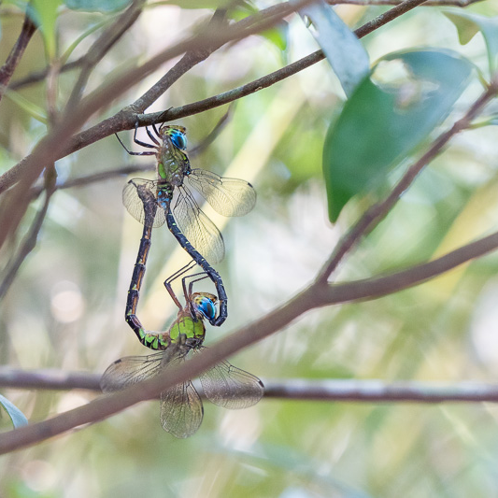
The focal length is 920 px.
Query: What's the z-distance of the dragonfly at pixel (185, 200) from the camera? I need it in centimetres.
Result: Its depth is about 33.1 cm.
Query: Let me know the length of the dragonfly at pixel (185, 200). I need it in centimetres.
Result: Around 7.2 cm long.
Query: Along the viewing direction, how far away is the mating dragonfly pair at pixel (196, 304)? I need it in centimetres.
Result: Somewhere near 30.9 cm.
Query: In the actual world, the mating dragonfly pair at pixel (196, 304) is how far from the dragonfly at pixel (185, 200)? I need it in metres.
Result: They're about 0.042 m apart.
